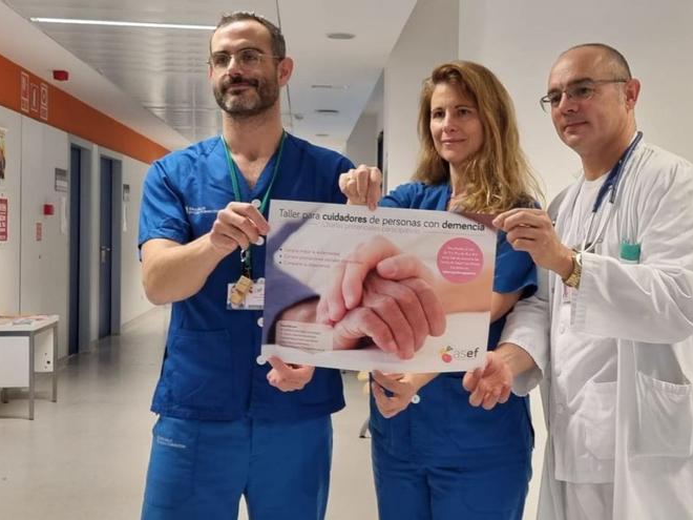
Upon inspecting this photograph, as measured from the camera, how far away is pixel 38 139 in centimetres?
700

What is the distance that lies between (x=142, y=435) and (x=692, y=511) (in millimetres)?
4154

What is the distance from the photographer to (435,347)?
1.45 meters

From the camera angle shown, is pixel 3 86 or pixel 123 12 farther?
pixel 3 86

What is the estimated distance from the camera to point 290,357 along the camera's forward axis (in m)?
1.43

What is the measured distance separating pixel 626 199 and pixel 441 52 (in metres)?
4.61

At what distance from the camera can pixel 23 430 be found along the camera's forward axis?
207 inches

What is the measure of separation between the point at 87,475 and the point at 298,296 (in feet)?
11.2

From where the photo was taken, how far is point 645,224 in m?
1.62

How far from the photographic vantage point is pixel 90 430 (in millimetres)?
5283

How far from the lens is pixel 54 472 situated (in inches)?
171

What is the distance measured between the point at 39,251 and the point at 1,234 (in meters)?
0.94

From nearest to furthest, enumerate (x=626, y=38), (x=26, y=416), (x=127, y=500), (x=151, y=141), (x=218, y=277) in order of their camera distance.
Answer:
(x=218, y=277), (x=626, y=38), (x=127, y=500), (x=26, y=416), (x=151, y=141)

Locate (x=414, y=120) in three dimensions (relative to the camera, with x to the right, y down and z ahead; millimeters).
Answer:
(534, -1104, 6080)

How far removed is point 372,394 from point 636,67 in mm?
1843

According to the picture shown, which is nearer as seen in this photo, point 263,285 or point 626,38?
point 263,285

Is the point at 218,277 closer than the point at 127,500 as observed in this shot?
Yes

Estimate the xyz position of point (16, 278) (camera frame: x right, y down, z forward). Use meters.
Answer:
(-2.82, 0.16, 6.47)

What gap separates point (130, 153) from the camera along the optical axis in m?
11.2

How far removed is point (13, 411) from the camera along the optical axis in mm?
5823

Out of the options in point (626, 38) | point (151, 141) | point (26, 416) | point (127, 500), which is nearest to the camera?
point (626, 38)

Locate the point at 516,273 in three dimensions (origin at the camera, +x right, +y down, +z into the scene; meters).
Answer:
(0.39, 0.03, 1.76)

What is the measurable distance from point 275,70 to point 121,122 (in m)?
9.48
